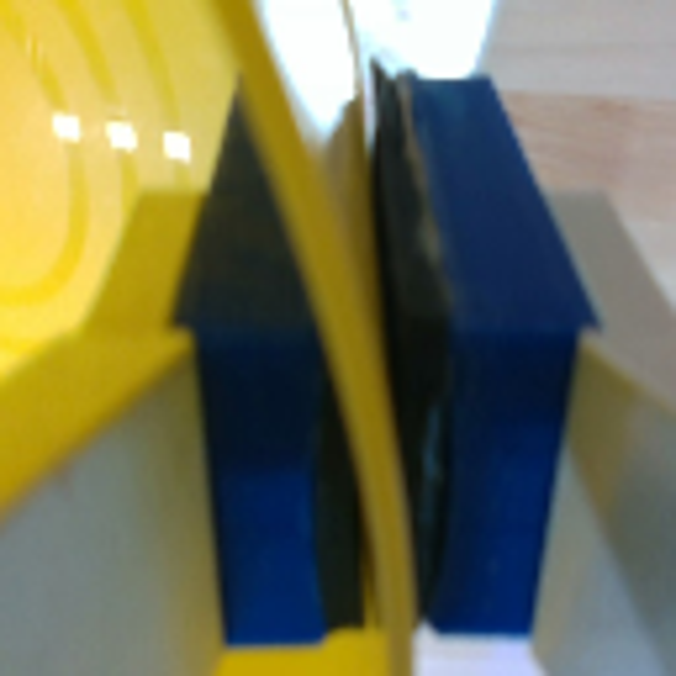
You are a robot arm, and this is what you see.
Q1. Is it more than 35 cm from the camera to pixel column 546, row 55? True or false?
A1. False

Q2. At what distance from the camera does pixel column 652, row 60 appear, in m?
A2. 0.221

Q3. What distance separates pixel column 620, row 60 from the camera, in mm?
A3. 219

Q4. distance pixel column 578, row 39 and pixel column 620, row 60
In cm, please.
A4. 1.6

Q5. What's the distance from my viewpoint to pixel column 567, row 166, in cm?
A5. 24.0

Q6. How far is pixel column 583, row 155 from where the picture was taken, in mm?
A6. 238

